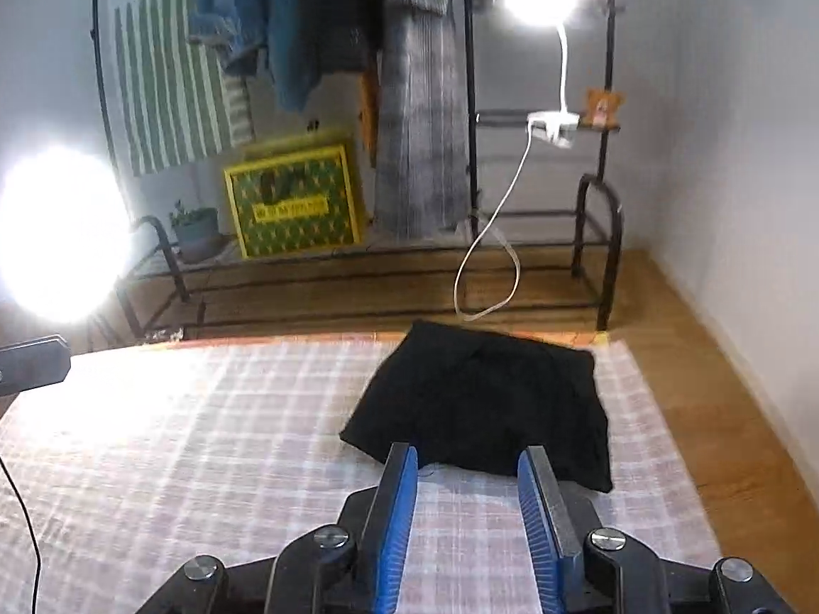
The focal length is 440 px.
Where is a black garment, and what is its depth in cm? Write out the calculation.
Position in the image: (466, 397)
Edges: (367, 386), (606, 419)
Size in the image = sqrt((606 - 367)**2 + (419 - 386)**2) = 241 px
Real size ~ 26.8 cm
Depth = focal length * real size / size in the image = 440 * 26.8 / 241 = 48.9 cm
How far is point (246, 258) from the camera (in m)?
1.083
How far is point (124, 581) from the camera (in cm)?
31.7
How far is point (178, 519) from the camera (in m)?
0.389
